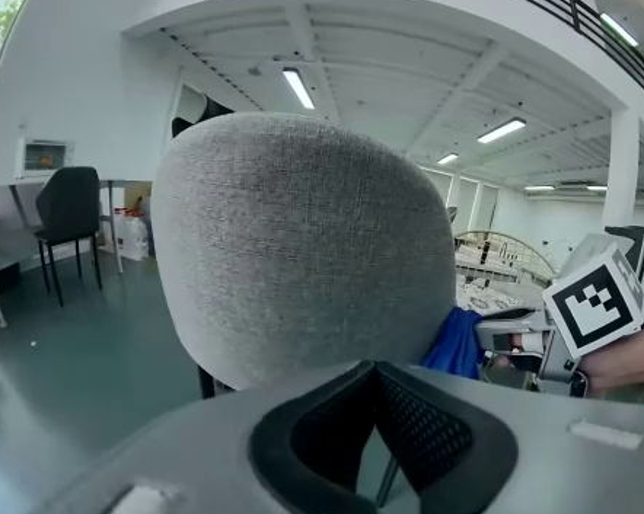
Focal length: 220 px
**Question:** How far away from the viewer does the spot at (468, 140) sit? Reply in plain English.
**Answer:** Looks like 3.61 m.

**Question:** The spot at (423, 245) is how far from the camera? Reply in plain English.
**Answer:** Around 0.15 m.

**Question:** Could you tell me how far apart the spot at (200, 134) and the spot at (491, 86) really are? Reply in plain English.
**Answer:** Roughly 3.36 m.

**Question:** Report the depth value at the spot at (484, 131). Reply in plain English.
**Answer:** The depth is 2.98 m.

**Question:** How far does the spot at (401, 64) lie from the point of view of this shot? Reply in plain English.
**Answer:** Somewhere near 2.05 m.

**Question:** In this picture, how far from the camera is the spot at (491, 86)? Reply in plain English.
**Answer:** Somewhere near 1.79 m.

**Question:** What's the range from the camera to the spot at (542, 163)? Reply in plain English.
**Answer:** The depth is 3.11 m.

